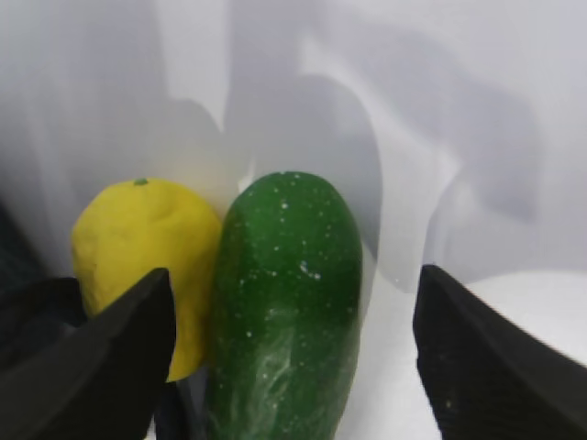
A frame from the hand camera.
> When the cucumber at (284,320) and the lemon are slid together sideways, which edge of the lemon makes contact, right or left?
Right.
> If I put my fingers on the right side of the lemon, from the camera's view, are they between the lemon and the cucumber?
Yes.
